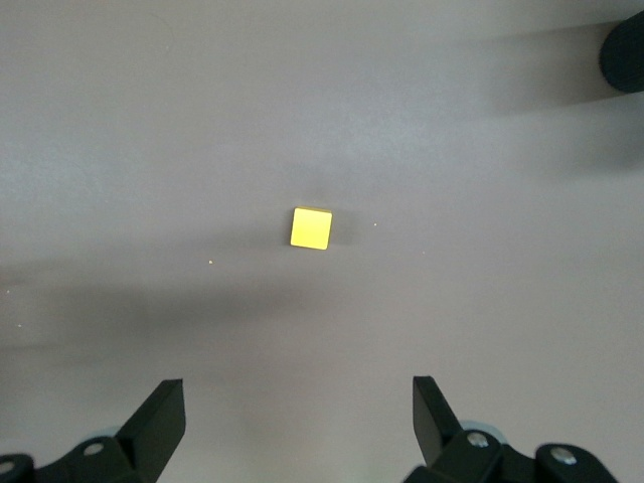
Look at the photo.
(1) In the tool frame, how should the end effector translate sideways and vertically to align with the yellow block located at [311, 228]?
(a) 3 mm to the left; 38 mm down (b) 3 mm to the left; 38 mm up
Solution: b
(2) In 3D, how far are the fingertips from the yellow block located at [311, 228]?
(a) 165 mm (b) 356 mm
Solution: b
